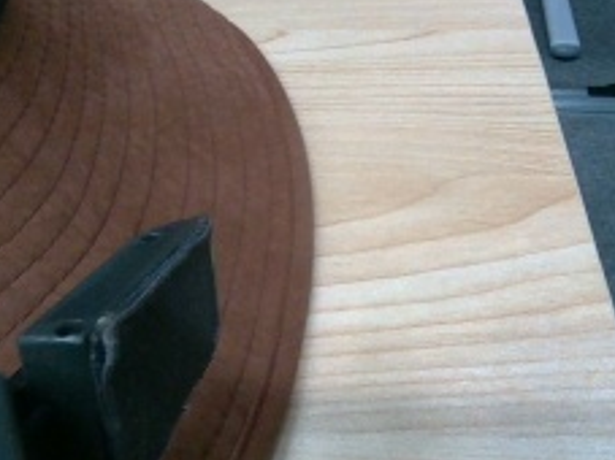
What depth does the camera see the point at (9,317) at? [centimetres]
about 13.7 cm

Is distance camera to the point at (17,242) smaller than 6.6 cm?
no

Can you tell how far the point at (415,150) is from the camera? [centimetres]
about 19.8 cm

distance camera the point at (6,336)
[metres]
about 0.134 m

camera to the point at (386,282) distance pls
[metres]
about 0.160 m

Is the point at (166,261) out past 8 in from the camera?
no

